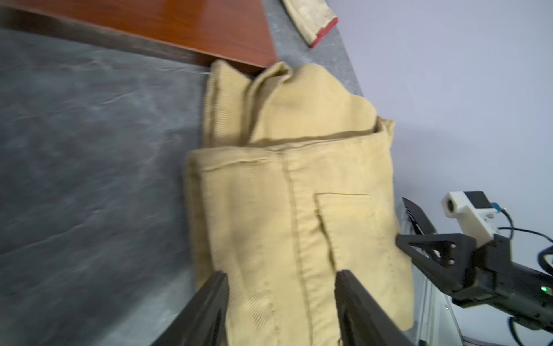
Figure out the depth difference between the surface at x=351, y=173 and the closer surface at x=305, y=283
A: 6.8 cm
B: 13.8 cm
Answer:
A
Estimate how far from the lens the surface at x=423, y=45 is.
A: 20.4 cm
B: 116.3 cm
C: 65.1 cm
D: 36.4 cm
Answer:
D
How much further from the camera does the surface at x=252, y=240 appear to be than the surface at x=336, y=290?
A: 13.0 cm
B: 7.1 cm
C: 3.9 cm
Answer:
C
